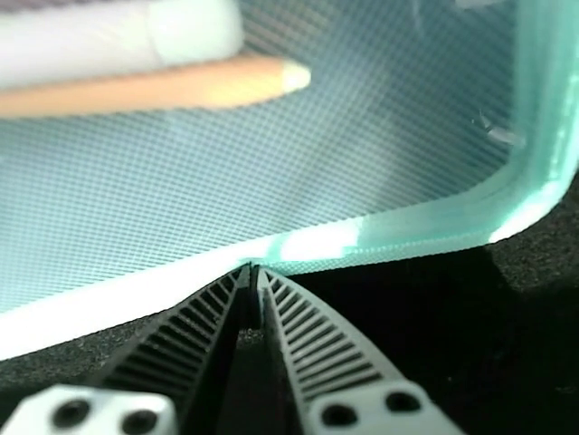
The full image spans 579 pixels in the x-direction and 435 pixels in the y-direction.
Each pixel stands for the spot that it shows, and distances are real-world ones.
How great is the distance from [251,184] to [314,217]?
1.10 inches

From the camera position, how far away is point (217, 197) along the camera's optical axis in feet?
0.497

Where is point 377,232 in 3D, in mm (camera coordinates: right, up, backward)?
(37, -8, -157)

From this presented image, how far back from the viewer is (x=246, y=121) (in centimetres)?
13.6

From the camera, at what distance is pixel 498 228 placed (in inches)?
5.94

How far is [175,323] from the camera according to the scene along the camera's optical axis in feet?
0.386

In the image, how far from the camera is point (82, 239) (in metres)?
0.159

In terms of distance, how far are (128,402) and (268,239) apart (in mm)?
87

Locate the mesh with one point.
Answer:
(299, 155)

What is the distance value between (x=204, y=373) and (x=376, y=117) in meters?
0.095

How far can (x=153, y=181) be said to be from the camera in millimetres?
147

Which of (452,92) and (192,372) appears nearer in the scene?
(192,372)

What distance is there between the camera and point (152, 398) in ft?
0.280

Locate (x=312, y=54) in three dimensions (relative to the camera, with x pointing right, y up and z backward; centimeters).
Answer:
(1.0, 4.8, -12.6)

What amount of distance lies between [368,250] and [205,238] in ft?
0.207

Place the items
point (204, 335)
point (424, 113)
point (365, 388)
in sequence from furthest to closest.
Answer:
point (424, 113) → point (204, 335) → point (365, 388)

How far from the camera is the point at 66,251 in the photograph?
0.531 feet

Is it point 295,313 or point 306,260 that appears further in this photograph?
point 306,260
